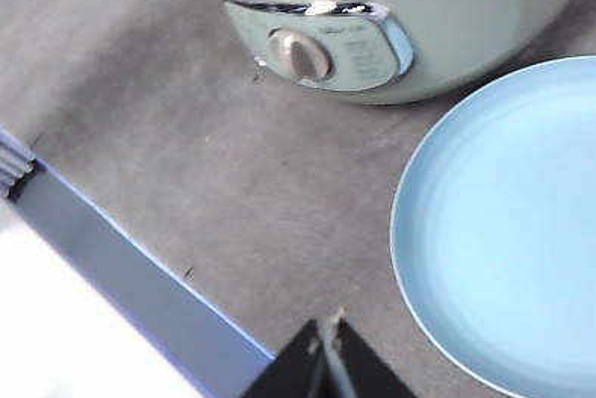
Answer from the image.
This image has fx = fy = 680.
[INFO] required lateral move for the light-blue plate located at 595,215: right
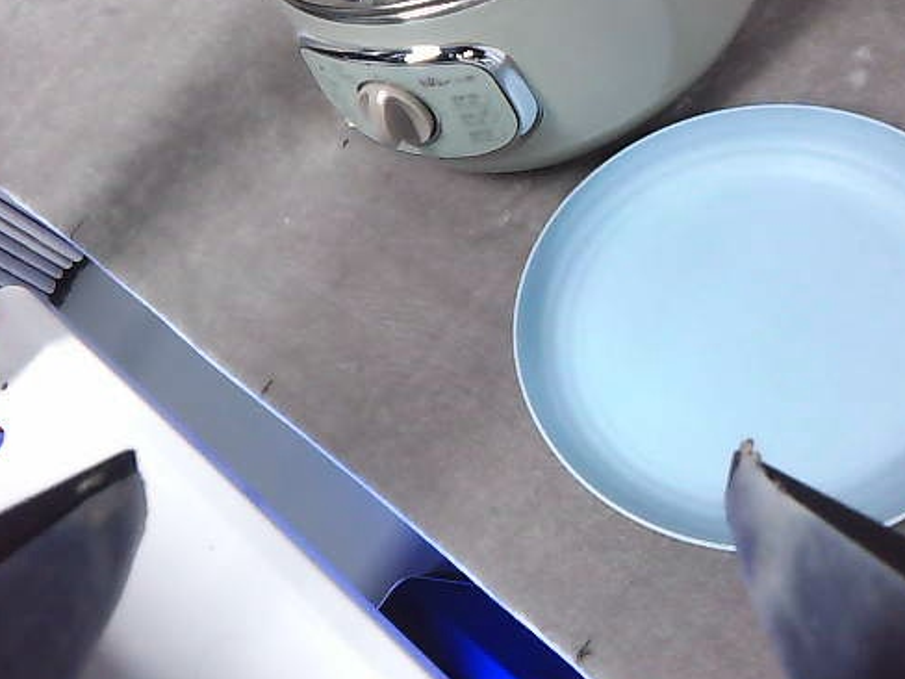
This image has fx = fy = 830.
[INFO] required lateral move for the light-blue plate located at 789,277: right
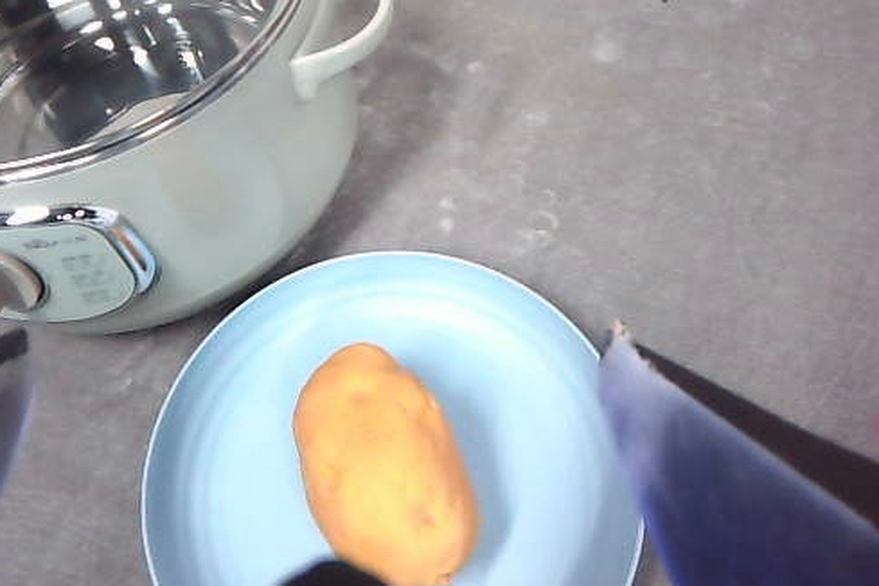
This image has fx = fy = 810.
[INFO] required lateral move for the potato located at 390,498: right
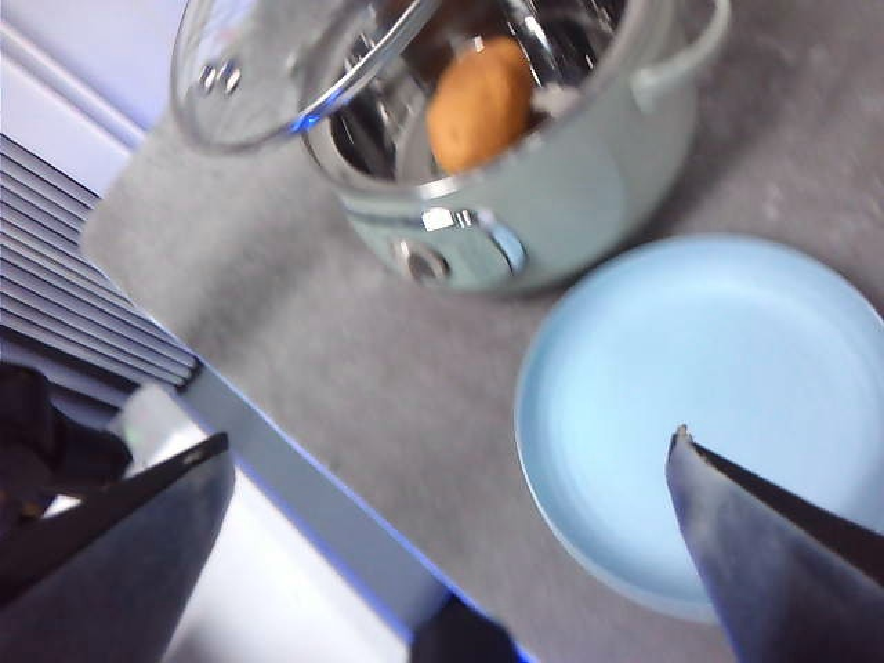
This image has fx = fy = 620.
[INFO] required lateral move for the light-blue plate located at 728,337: right
